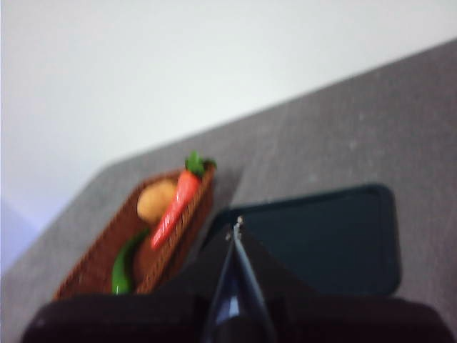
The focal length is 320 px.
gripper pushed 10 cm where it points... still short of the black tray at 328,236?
Yes.

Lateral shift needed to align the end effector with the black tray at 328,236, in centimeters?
Right by 11.4 cm.

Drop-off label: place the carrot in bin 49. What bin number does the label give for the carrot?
The label says bin 49.

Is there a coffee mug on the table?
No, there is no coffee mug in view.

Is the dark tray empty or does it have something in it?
The dark tray looks empty.

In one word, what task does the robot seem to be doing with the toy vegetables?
Sorting

